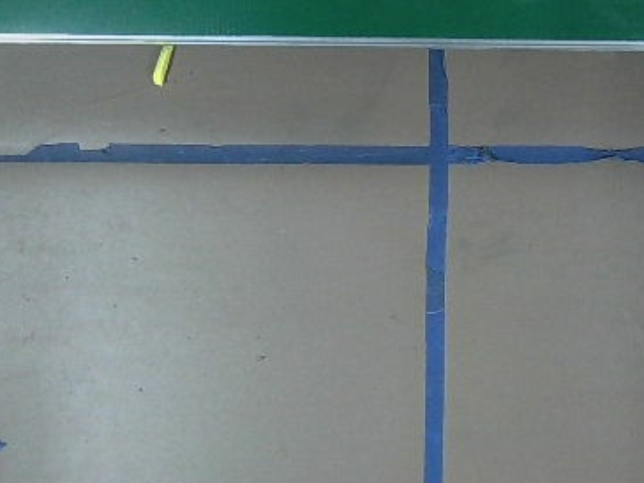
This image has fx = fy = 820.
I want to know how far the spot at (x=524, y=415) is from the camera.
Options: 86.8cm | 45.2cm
45.2cm
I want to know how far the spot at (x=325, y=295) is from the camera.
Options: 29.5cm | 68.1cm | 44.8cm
44.8cm
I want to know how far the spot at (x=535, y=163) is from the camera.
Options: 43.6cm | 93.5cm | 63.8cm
43.6cm
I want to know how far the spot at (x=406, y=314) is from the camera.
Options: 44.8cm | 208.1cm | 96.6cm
44.8cm
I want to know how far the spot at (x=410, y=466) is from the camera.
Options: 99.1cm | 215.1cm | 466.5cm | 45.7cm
45.7cm
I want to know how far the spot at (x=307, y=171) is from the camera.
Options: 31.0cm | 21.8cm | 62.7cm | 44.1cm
44.1cm
